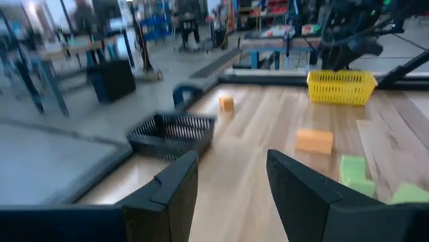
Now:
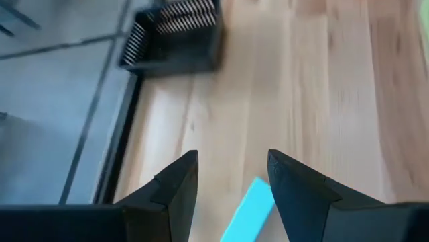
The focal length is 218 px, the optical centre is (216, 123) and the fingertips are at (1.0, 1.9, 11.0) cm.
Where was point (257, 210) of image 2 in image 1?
out of view
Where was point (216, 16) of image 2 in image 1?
[207, 133]
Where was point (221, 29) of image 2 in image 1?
[208, 142]
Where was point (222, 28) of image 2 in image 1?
[209, 142]
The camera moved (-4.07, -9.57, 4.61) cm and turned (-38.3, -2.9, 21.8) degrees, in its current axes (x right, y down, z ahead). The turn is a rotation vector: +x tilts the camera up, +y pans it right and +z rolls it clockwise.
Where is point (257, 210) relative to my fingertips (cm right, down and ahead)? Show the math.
Same point in image 1: out of view, so can't triangulate
Depth ≈ 21.8 cm
Right of the camera = (x - centre x) * depth / focal length = (257 - 216) * 21.8 / 218 = 4.1 cm
Down from the camera = (y - centre y) * depth / focal length = (210 - 123) * 21.8 / 218 = 8.7 cm
From the fingertips = (right, down, depth) - fingertips = (4.1, 8.7, 21.8) - (1.0, 1.9, 11.0) = (3.1, 6.8, 10.8) cm
Is that point where the fingertips would close? no
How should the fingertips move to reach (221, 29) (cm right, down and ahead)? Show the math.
Same point in image 1: (208, 142)
Lens distortion: small
With the camera's turn undone = (208, 142) rotated by (38.3, 2.9, -21.8) degrees = (196, -16)
Parallax in y = -16 - 29 = -45 px
Pixels from centre = -16 - 123 = -139 px
Depth = (focal length * move down - pixels from centre * move ahead) / parallax = (218 * (-9.57) - (-139) * 4.61) / (-45) = (-2086.26 - (-640.79)) / (-45) = -1445.47 / (-45) = 32.1 cm
Right of the camera = (x - centre x) * depth / focal length = (221 - 216) * 32.1 / 218 = 0.7 cm
Down from the camera = (y - centre y) * depth / focal length = (29 - 123) * 32.1 / 218 = -13.8 cm
From the fingertips = (right, down, depth) - fingertips = (0.7, -13.8, 32.1) - (1.0, 1.9, 11.0) = (-0.3, -15.7, 21.1) cm
Is that point where the fingertips would close? no
